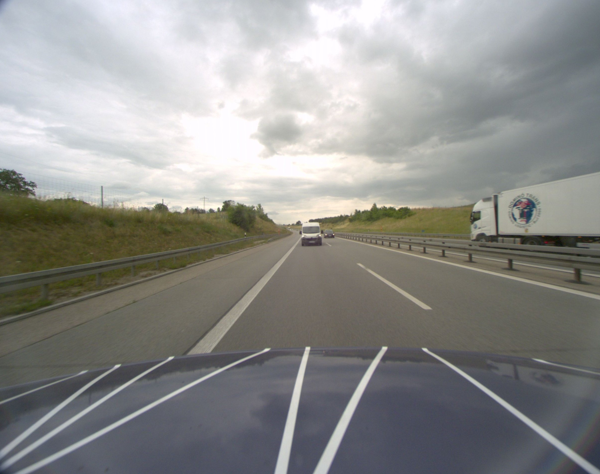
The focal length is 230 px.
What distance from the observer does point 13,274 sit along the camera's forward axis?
6035 mm

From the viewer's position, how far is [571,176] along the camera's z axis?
10.7m

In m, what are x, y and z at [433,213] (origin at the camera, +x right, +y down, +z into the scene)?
(34.99, -6.20, 58.24)

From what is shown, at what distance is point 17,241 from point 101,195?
5583 mm

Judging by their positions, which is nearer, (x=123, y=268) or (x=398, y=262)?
(x=123, y=268)

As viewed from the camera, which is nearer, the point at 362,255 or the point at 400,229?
the point at 362,255

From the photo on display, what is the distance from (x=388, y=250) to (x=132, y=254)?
15.0 metres

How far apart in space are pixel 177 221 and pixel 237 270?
34.1 ft

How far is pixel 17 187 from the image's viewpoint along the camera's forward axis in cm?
853

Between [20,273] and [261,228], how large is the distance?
4700 cm

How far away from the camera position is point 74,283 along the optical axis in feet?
19.3

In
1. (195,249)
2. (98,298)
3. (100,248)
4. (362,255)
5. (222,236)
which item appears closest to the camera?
(98,298)

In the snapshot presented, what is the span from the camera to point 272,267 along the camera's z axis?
10729 millimetres

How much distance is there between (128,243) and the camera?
35.4 ft

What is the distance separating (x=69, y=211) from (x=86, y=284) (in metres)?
4.95

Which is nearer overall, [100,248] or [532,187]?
[100,248]

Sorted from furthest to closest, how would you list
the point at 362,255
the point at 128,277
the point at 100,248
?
the point at 362,255
the point at 100,248
the point at 128,277

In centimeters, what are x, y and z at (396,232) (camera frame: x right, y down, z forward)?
(2281, -110, 5266)

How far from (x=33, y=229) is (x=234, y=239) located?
17.7 meters

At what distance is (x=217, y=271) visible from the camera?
10.3 m

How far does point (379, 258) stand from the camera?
40.0ft

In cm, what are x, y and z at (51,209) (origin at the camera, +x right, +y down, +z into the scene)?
(-956, -107, 909)

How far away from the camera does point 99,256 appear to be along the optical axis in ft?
28.6
